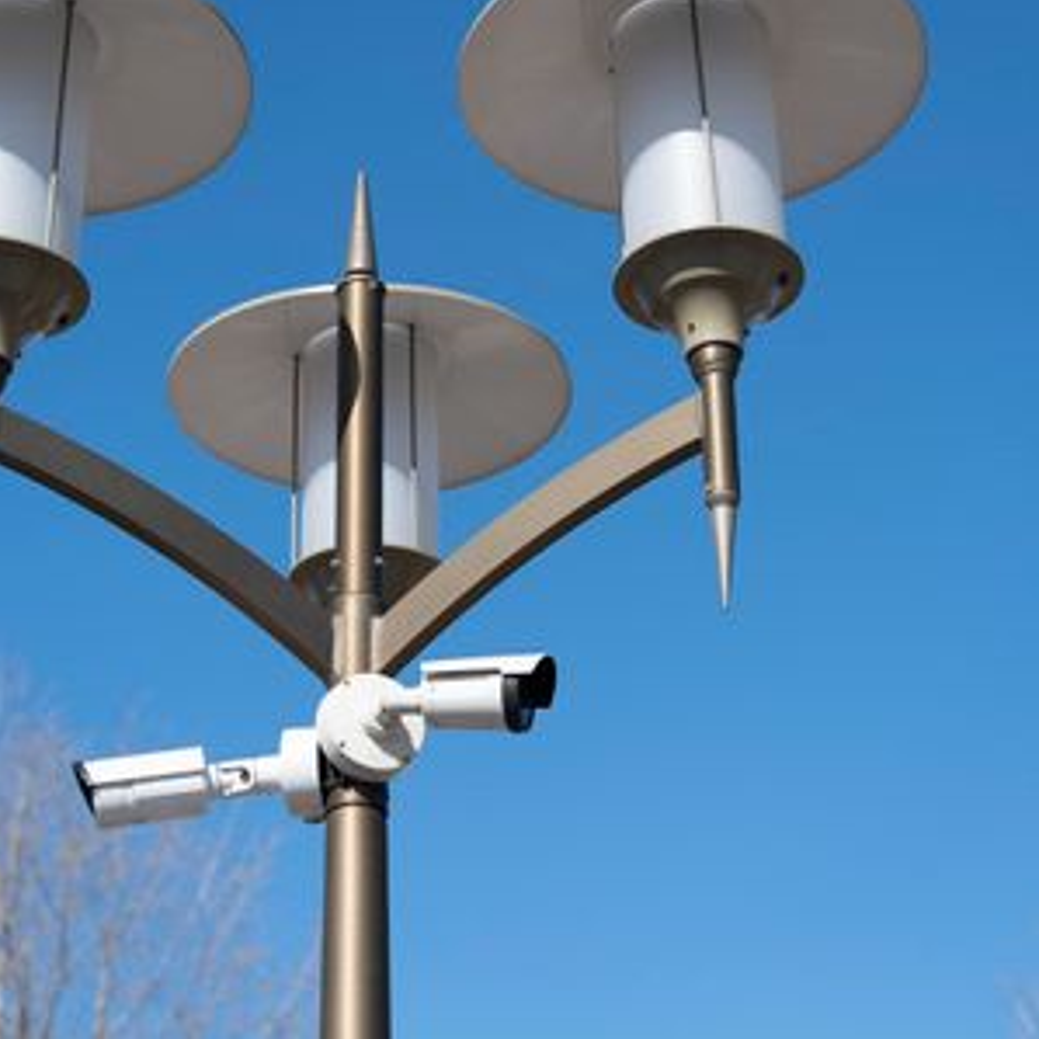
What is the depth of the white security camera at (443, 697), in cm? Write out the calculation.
Endpoints: (316, 739), (554, 695)
True size ≈ 37.6 cm
Size in pixels = sqrt((554 - 316)^2 + (739 - 695)^2) = 242 px
Focal length ≈ 2140 px
Depth = focal length * true size / size in pixels = 2140 * 37.6 / 242 = 332.5 cm
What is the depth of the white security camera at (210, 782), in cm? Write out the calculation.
Endpoints: (77, 782), (322, 772)
True size ≈ 38.7 cm
Size in pixels = sqrt((322 - 77)^2 + (782 - 772)^2) = 245 px
Depth = focal length * true size / size in pixels = 2140 * 38.7 / 245 = 338.0 cm
